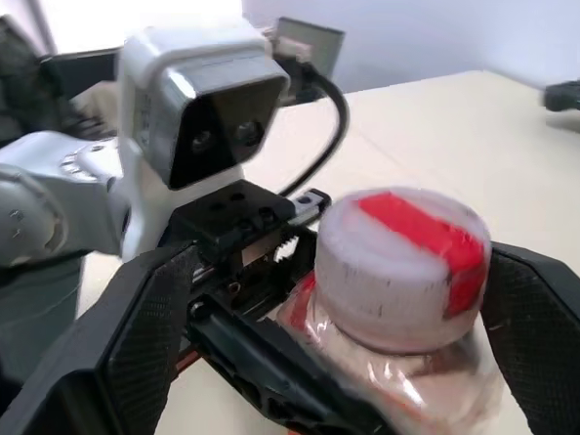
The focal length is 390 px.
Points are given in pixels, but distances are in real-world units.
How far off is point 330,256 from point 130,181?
0.082 meters

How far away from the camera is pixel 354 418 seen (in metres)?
0.083

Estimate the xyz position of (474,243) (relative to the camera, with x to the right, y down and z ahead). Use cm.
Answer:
(4.0, 0.6, 8.4)

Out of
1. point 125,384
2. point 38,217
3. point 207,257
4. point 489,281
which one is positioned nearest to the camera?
point 125,384

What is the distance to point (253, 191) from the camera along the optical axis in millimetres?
153

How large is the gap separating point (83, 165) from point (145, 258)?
129 millimetres

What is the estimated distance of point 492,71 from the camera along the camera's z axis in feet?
2.589

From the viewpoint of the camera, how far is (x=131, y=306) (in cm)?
6.7

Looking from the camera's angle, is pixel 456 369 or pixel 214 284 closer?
pixel 456 369

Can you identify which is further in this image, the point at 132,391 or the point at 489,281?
the point at 489,281

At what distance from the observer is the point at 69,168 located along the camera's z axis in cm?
18.8

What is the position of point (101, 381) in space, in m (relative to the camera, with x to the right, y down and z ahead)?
(-0.029, 0.025, 0.058)

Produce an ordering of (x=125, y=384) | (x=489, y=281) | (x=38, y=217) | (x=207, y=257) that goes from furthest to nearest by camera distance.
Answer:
(x=38, y=217), (x=207, y=257), (x=489, y=281), (x=125, y=384)

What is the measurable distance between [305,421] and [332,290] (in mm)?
30

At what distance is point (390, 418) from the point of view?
0.084 meters

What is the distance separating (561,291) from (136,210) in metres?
0.129

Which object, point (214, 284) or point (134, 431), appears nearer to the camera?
point (134, 431)

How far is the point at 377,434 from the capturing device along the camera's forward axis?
0.083 metres

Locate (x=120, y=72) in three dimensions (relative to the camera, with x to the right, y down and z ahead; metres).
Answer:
(-0.048, -0.041, 0.108)

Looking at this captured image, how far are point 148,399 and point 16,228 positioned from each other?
6.80 inches

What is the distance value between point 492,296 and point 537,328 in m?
0.013

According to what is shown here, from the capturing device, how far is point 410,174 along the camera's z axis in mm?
487

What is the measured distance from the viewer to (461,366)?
90 mm
